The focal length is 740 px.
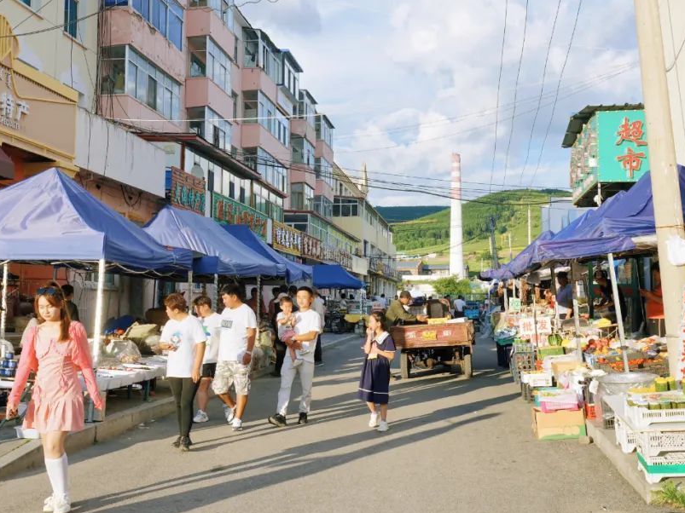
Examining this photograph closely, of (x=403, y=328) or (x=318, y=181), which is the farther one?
(x=318, y=181)

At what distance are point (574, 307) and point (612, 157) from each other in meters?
12.3

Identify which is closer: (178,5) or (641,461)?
(641,461)

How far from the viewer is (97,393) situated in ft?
20.1

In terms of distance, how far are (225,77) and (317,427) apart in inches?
1078

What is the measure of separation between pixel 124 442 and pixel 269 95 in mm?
36424

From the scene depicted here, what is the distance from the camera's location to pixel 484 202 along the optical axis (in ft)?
117

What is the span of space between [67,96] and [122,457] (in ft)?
38.3

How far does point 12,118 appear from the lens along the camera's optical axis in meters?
14.8

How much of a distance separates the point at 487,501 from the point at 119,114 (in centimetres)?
2030

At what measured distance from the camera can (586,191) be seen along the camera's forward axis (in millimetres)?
24214

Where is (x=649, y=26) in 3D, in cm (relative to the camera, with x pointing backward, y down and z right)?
(-868, -263, 350)

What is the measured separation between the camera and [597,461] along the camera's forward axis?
777 centimetres

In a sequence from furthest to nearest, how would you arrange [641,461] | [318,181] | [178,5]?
[318,181] → [178,5] → [641,461]

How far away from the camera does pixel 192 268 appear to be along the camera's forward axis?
13914 mm

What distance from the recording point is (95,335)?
926 cm

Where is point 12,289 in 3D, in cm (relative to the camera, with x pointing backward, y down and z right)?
(-1649, 75, -749)

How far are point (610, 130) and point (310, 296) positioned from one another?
596 inches

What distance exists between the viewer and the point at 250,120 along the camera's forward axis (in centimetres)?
4020

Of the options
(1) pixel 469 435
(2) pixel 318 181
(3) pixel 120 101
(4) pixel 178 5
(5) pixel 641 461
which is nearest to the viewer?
(5) pixel 641 461

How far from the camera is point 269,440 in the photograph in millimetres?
9020

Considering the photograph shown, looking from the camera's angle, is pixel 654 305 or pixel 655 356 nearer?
pixel 655 356

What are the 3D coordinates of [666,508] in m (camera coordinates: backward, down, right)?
(-5.94, 1.96, 2.51)
